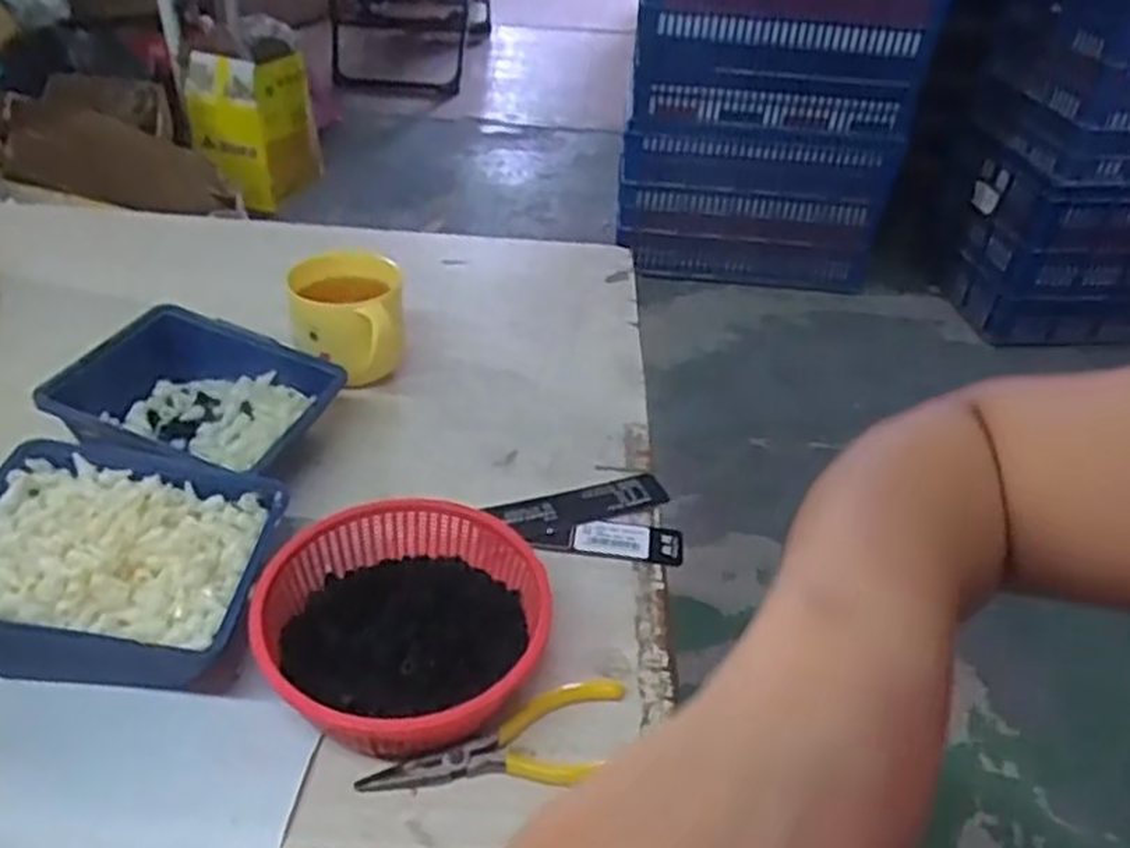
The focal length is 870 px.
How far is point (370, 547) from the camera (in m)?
0.40
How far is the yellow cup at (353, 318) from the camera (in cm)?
61.2
